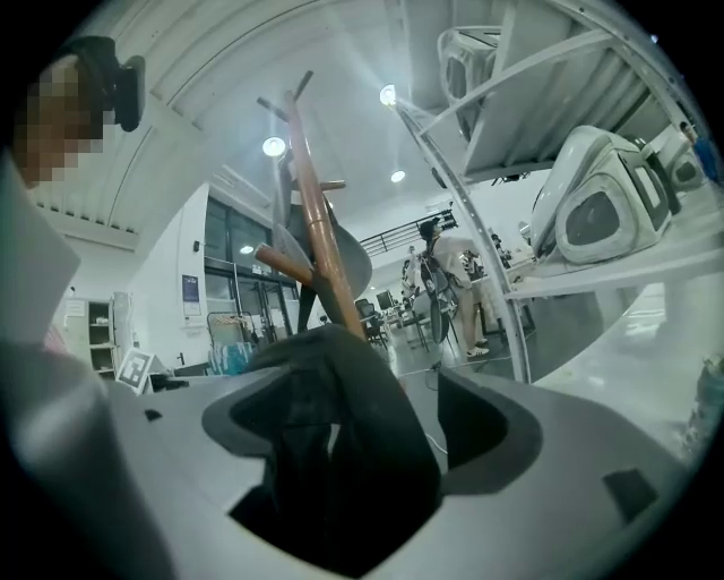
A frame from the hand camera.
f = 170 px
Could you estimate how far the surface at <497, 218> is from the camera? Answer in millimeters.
3311 millimeters
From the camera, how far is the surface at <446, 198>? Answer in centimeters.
527.3 centimeters
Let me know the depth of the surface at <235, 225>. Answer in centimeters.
384.1 centimeters
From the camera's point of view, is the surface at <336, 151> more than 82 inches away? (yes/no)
Yes
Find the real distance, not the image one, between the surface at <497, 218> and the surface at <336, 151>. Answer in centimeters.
422.6 centimeters
